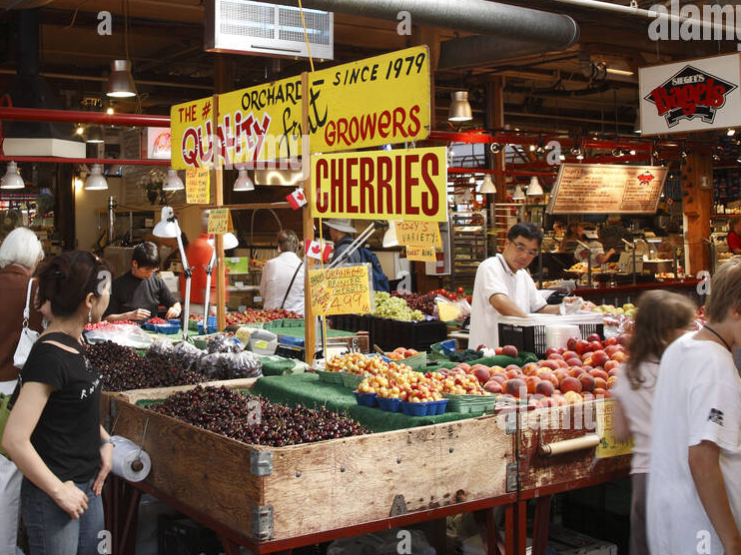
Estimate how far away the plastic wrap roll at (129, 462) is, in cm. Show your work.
Endpoints: (130, 440), (130, 482)
Real span ~ 20.0 cm
Span in the image = 482 - 440 = 42 px
Focal length ~ 850 px
Distance from the camera = focal length * real span / span in the image = 850 * 20.0 / 42 = 404.8 cm
